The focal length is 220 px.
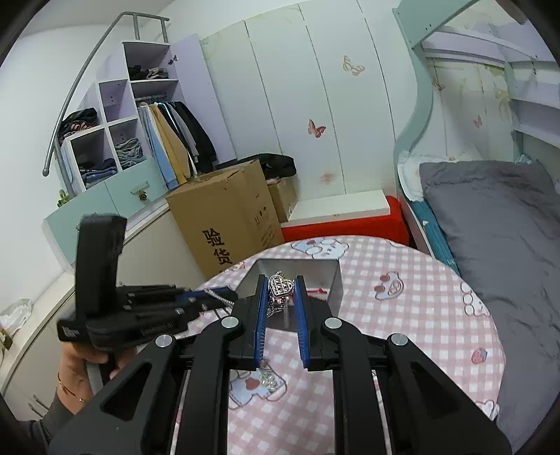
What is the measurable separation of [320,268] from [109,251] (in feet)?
0.925

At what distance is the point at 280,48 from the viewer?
1056 millimetres

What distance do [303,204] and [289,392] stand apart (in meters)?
1.356

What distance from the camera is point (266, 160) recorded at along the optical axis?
3.987ft

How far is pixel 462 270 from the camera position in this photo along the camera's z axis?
1.712 feet

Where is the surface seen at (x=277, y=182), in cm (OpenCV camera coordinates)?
(-1.1, -27.0, 125.0)

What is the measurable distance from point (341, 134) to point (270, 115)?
0.493 m

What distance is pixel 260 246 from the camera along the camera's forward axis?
103.6cm

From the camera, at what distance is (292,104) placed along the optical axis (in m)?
1.255

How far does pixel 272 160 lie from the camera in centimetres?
122.8

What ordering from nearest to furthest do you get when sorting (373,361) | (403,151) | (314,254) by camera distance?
(373,361) → (314,254) → (403,151)

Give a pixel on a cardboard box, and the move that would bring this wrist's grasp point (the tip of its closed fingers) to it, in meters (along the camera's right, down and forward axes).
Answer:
[224, 217], offset (-0.249, -0.086, 0.834)

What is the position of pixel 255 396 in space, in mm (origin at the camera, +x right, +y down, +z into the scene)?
(-29, 210, 210)

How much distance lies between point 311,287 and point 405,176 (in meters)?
1.139

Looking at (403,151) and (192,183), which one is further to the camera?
(403,151)

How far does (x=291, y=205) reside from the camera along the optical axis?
4.728 feet

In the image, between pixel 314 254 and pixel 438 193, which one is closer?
pixel 314 254

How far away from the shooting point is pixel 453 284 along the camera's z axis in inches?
10.01
